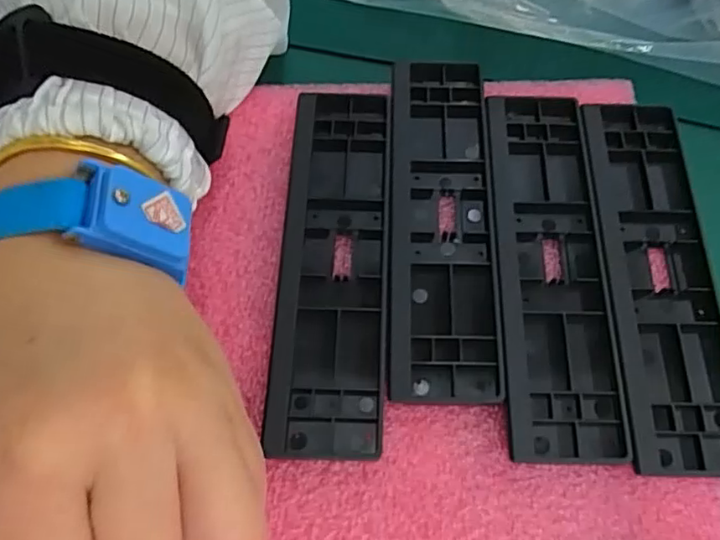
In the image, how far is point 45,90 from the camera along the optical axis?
0.652 feet

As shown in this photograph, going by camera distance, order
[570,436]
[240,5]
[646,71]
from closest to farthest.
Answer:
1. [570,436]
2. [240,5]
3. [646,71]

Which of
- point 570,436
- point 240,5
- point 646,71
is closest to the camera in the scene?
point 570,436

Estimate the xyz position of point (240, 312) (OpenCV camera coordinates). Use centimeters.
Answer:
(-4.7, 1.7, 23.6)

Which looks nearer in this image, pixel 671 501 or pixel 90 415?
pixel 90 415

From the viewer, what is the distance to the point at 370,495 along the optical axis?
0.21 meters

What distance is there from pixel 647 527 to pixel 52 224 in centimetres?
21.6

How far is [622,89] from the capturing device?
0.28 metres

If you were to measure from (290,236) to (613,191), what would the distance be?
0.454 feet

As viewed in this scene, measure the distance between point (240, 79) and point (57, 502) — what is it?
0.19 m

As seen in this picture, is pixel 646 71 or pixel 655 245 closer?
pixel 655 245

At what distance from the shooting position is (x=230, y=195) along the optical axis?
0.26 metres

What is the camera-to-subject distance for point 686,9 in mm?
279

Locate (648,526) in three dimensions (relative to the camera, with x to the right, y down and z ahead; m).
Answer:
(0.099, 0.088, 0.199)

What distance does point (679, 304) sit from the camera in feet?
0.75

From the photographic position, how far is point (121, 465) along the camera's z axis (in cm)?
14.1

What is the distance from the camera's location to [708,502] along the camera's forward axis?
0.20 m

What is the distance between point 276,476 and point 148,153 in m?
0.12

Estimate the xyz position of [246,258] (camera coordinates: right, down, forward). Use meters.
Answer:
(-0.046, -0.005, 0.246)

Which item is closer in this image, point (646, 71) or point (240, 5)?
point (240, 5)

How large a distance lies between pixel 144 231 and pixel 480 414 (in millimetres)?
132

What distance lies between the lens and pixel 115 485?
0.14 metres
